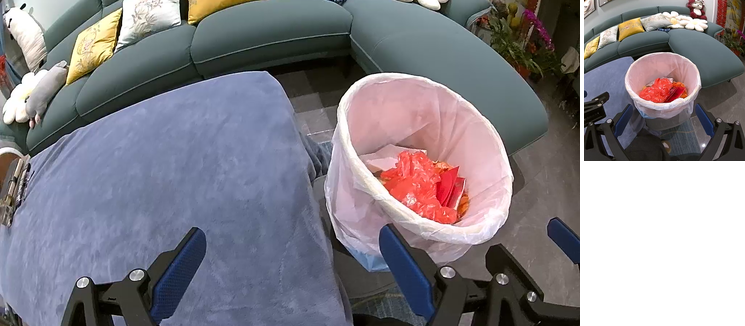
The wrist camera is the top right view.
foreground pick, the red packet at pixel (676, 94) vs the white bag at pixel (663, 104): white bag
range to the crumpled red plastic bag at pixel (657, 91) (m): 0.234
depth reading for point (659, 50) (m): 0.997
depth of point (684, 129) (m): 0.545
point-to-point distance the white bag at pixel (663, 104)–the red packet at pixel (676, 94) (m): 0.112
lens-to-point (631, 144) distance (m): 0.163
